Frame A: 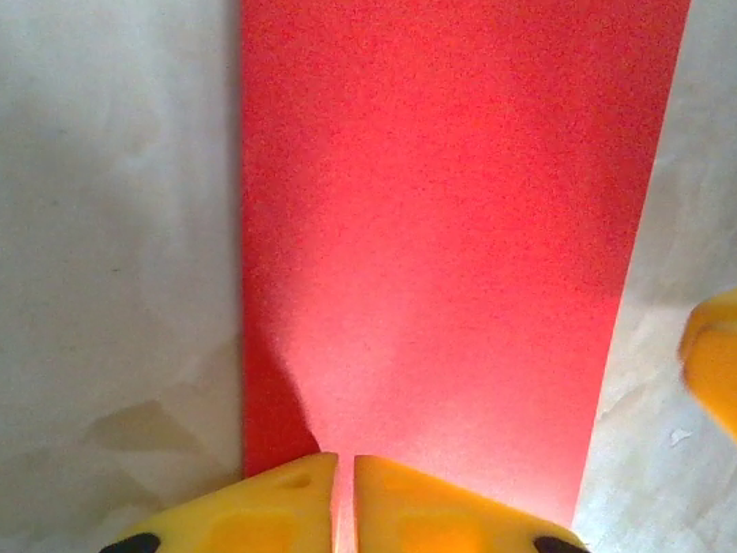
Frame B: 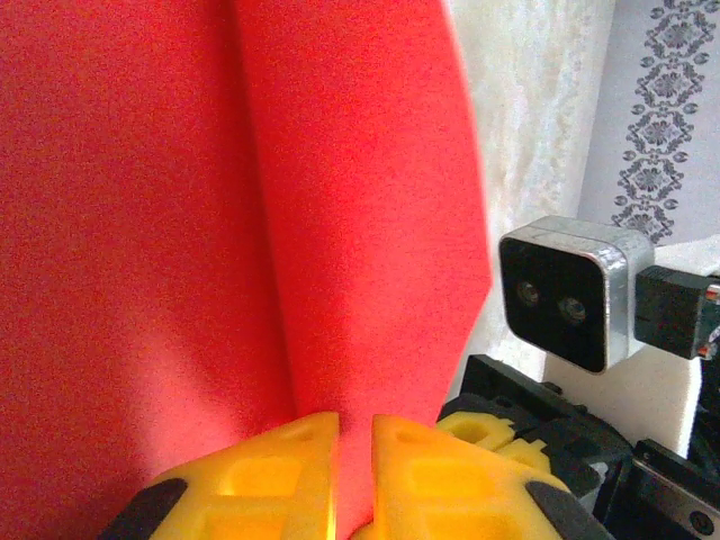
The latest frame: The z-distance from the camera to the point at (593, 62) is 17 inches.
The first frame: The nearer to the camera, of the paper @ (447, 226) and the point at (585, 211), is the paper @ (447, 226).
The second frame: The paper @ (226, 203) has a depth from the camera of 3 inches.
